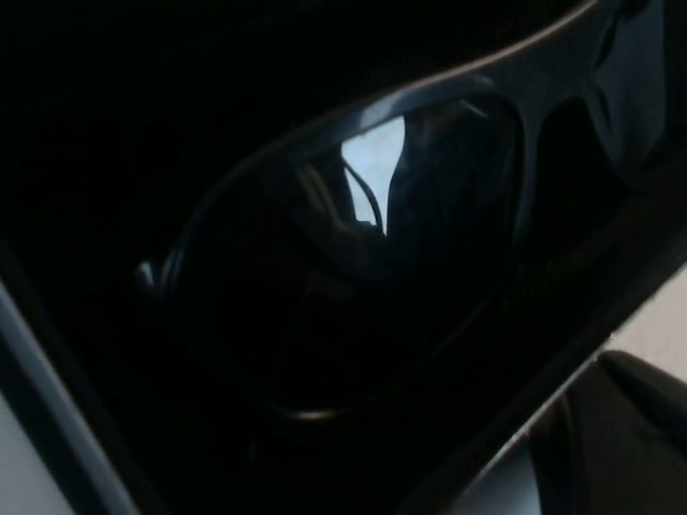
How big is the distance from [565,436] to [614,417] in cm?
1.0

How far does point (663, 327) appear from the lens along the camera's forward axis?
139 millimetres

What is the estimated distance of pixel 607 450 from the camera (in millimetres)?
76

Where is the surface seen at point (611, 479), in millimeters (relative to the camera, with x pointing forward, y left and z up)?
(68, -28, -22)

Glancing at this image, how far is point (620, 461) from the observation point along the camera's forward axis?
0.073 metres

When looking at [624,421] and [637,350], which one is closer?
[624,421]

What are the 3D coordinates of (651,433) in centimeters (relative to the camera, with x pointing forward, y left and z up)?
(8.2, -3.9, -2.0)

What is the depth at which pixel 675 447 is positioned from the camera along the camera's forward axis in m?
0.078

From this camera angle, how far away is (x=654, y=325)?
13.8cm

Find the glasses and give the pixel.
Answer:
(354, 259)

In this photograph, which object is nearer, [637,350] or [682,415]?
[682,415]

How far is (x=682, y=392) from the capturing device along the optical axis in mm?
95

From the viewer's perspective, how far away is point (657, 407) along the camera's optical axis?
89 millimetres

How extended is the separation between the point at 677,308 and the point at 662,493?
3.49 inches

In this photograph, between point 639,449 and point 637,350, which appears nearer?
point 639,449

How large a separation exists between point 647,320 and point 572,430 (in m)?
0.067

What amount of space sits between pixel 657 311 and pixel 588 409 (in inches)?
2.45

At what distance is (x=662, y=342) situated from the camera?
138 millimetres
